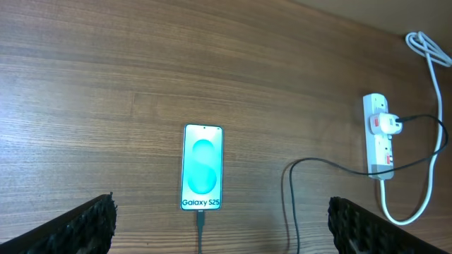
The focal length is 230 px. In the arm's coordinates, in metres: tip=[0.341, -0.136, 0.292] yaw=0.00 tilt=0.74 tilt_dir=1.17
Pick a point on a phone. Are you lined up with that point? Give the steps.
Phone: pixel (201, 186)
Spot straight below the gripper: (163, 185)
Offset right in the image ~ 0.064 m
Offset up in the image ~ -0.002 m
Image right, in the arm's axes = (cos(yaw), sin(yaw)) = (cos(0.00), sin(0.00)) = (1.000, 0.000)
Image up, in the arm's axes = (-sin(yaw), cos(yaw)) = (0.000, 1.000)
Move = offset right * image right + offset up * image up = 0.064 * (1.000, 0.000) + (-0.002) * (0.000, 1.000) = (0.064, -0.002) m
New position = tip + move = (0.341, -0.136) + (0.064, -0.002) = (0.405, -0.138) m
Length of the move = sqrt(0.064**2 + (-0.002)**2) = 0.064 m
Lined up (within 0.02 m)? 0.064 >= 0.02, so no
